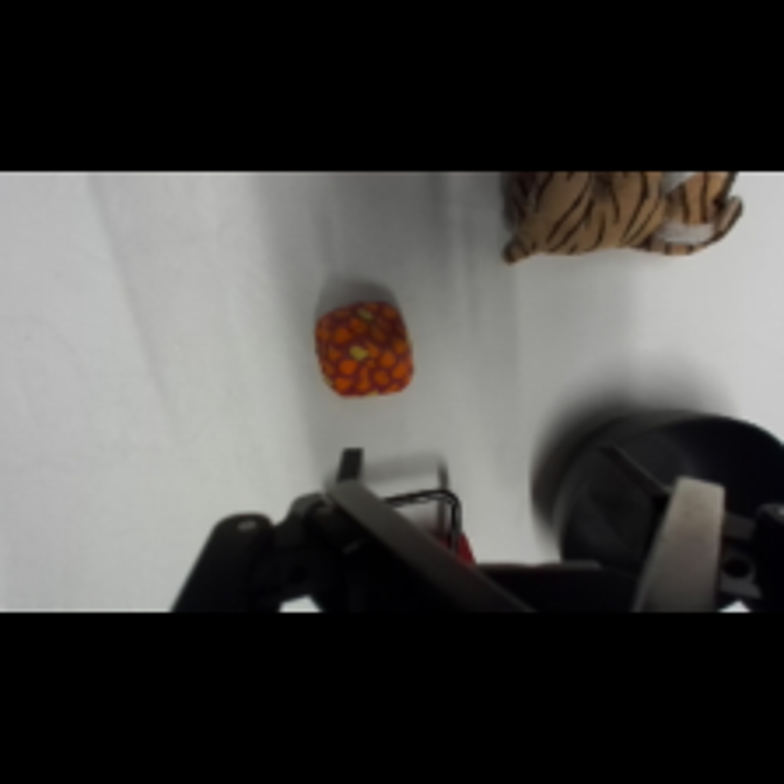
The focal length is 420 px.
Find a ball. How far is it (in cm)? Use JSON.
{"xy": [365, 348], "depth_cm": 25.8}
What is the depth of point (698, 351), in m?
0.329
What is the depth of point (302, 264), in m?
0.292
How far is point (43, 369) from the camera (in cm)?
30.2
